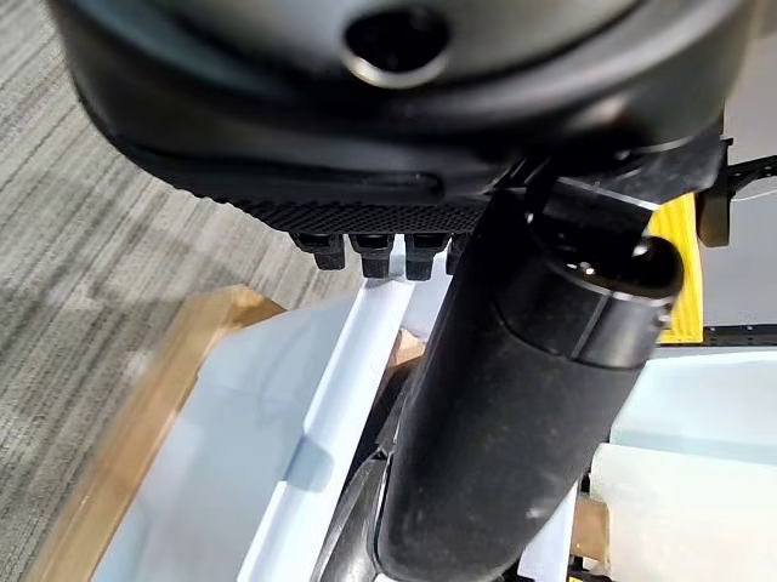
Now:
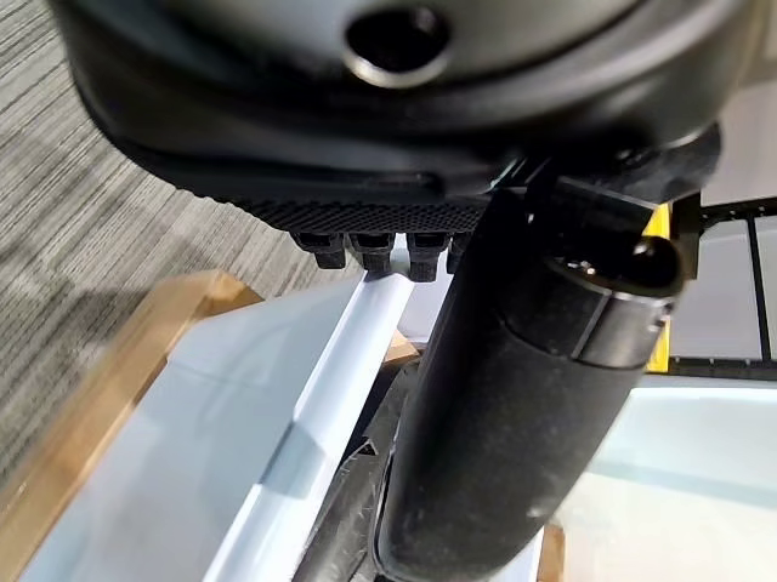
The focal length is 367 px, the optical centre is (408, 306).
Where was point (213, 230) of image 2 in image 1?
[232, 244]
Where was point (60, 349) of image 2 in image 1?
[105, 370]
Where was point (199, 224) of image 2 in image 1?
[219, 240]
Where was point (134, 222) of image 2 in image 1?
[159, 245]
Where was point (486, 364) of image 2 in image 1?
on the gripper
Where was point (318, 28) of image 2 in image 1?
on the gripper
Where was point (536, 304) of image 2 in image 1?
on the gripper
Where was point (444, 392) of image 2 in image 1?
on the gripper
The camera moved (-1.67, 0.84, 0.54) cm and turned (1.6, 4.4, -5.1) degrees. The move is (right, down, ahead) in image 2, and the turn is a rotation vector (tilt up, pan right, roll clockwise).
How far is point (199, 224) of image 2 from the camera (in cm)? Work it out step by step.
In image 1: (219, 240)
Lens distortion: small
Corrected for the turn = (219, 240) rotated by (-1.6, -4.4, 5.1) degrees = (190, 229)
Parallax in x = 190 - 199 = -9 px, too small to triangulate
Depth ≈ 56.1 cm
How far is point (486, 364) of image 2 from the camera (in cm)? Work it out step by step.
In image 1: it moves with the camera, so can't triangulate
Depth ≈ 6.7 cm
